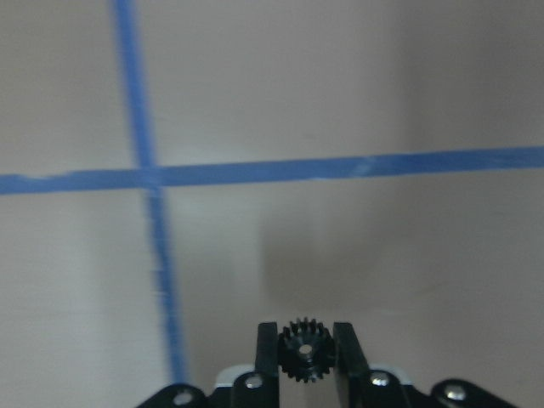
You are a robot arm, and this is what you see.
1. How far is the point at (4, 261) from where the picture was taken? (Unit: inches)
8.1
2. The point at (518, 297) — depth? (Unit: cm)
19.6
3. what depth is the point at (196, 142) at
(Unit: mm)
192
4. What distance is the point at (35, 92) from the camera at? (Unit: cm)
19.2
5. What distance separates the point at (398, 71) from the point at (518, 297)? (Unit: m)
0.127
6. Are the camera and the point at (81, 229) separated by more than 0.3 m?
Nope
